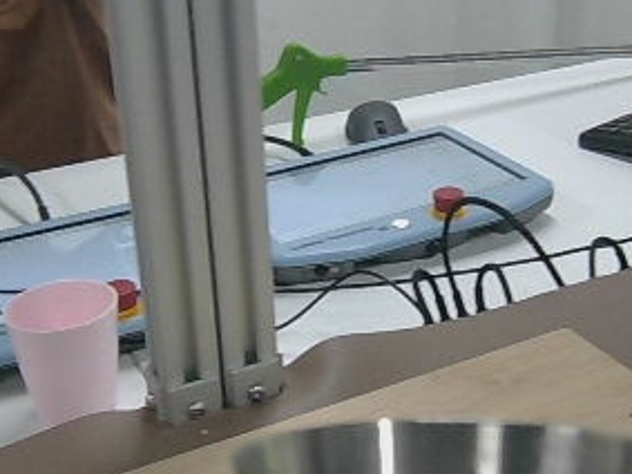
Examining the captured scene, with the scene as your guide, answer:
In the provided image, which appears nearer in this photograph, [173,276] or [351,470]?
[351,470]

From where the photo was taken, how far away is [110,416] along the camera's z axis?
0.538 m

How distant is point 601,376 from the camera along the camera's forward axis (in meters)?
0.527

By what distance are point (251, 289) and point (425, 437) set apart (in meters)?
0.346

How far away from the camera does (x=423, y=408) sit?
0.511 metres

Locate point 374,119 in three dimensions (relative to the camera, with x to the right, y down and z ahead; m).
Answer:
(0.067, -0.135, 1.201)

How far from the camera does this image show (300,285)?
2.898 feet

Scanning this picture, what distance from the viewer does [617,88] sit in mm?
1357

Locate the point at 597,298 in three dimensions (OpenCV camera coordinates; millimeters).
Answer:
(174, 38, 636)

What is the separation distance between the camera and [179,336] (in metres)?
0.516

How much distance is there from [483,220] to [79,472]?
0.524m

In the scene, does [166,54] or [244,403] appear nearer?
[166,54]

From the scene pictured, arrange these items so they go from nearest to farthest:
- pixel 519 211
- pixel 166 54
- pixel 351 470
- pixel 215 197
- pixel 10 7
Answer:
1. pixel 351 470
2. pixel 166 54
3. pixel 215 197
4. pixel 519 211
5. pixel 10 7

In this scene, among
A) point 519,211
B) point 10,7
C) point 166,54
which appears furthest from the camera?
point 10,7

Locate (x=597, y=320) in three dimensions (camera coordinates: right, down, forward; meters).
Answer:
(0.168, 0.050, 0.613)

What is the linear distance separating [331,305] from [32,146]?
69.4cm

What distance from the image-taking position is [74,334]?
27.23 inches

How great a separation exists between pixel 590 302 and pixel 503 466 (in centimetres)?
47.4

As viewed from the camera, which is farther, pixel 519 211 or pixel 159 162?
pixel 519 211

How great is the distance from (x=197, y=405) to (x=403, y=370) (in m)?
0.112

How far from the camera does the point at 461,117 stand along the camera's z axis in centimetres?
128.4

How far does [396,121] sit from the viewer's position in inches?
47.19

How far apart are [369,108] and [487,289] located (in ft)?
1.483
